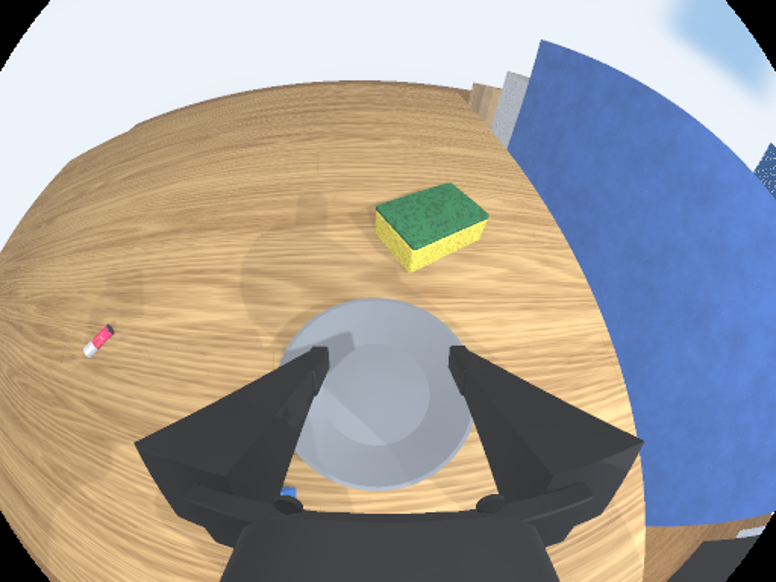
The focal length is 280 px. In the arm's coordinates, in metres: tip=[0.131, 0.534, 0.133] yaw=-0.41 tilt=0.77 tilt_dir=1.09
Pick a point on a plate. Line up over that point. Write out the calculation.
Plate: pixel (381, 396)
Going straight down, the gripper lands at: (382, 391)
Gap right in the picture ≈ -0.001 m
Gap up in the picture ≈ -0.004 m
Picture right, in the arm's axes = (cos(yaw), sin(yaw)) = (cos(-0.41), sin(-0.41)) = (0.917, -0.399)
Picture up, in the arm's axes = (-sin(yaw), cos(yaw)) = (0.399, 0.917)
Move = gap right * picture right + gap up * picture up = -0.001 * (0.917, -0.399) + (-0.004) * (0.399, 0.917) = (-0.003, -0.003) m
Target = tip + move = (0.131, 0.534) + (-0.003, -0.003) = (0.128, 0.531) m
Distance to move = sqrt((-0.003)^2 + (-0.003)^2) = 0.004 m
Lined up to begin with (within 0.02 m)? 0.004 < 0.02, so yes
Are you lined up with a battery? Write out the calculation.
Battery: pixel (99, 340)
Going straight down, the gripper lands at: (382, 391)
Gap right in the picture ≈ -0.320 m
Gap up in the picture ≈ 0.007 m
Picture right, in the arm's axes = (cos(yaw), sin(yaw)) = (cos(-0.41), sin(-0.41)) = (0.917, -0.399)
Picture up, in the arm's axes = (-sin(yaw), cos(yaw)) = (0.399, 0.917)
Move = gap right * picture right + gap up * picture up = -0.320 * (0.917, -0.399) + 0.007 * (0.399, 0.917) = (-0.291, 0.134) m
Target = tip + move = (0.131, 0.534) + (-0.291, 0.134) = (-0.160, 0.668) m
Distance to move = sqrt((-0.291)^2 + 0.134^2) = 0.320 m
Lined up (within 0.02 m)? 0.320 >= 0.02, so no
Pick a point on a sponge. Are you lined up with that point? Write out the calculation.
Sponge: pixel (429, 225)
Going straight down, the gripper lands at: (382, 391)
Gap right in the picture ≈ 0.042 m
Gap up in the picture ≈ 0.148 m
Picture right, in the arm's axes = (cos(yaw), sin(yaw)) = (cos(-0.41), sin(-0.41)) = (0.917, -0.399)
Picture up, in the arm's axes = (-sin(yaw), cos(yaw)) = (0.399, 0.917)
Move = gap right * picture right + gap up * picture up = 0.042 * (0.917, -0.399) + 0.148 * (0.399, 0.917) = (0.098, 0.119) m
Target = tip + move = (0.131, 0.534) + (0.098, 0.119) = (0.229, 0.653) m
Distance to move = sqrt(0.098^2 + 0.119^2) = 0.154 m
Lined up (within 0.02 m)? 0.154 >= 0.02, so no
